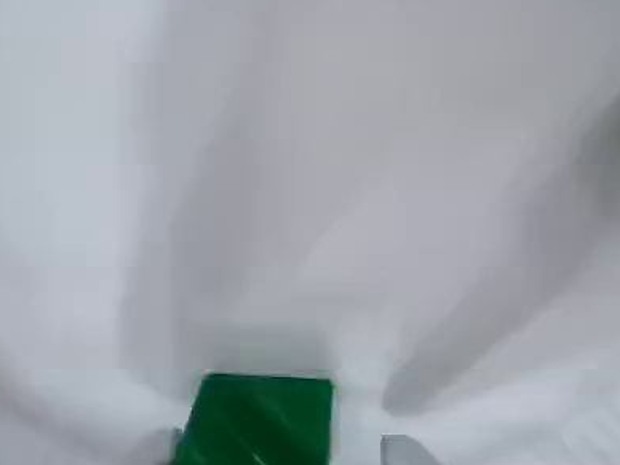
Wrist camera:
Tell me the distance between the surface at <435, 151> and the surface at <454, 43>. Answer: approx. 0.6in
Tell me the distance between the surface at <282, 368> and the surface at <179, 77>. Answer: approx. 2.0in
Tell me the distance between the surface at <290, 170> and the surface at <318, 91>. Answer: approx. 0.5in
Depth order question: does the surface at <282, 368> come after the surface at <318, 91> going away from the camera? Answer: yes
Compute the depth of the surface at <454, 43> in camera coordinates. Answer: approx. 4.2in
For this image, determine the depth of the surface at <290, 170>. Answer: approx. 4.7in
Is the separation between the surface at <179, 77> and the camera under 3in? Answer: no
